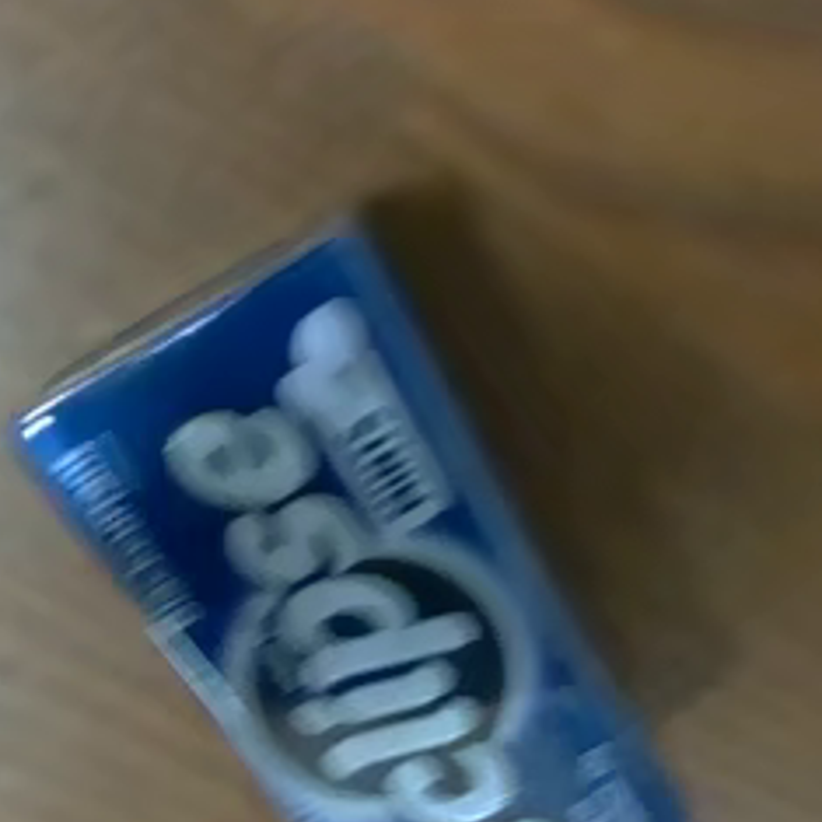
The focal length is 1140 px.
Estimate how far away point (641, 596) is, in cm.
14.0
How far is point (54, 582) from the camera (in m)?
0.130
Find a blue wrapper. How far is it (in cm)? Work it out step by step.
Pixel: (250, 449)
Edges: (207, 704), (520, 525)
Apparent span = √((520 − 207)² + (704 − 525)²) = 361 px
Actual span ≈ 3.5 cm
Depth = focal length × actual span / apparent span = 1140 × 3.5 / 361 = 11.1 cm
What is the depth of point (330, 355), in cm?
10.6
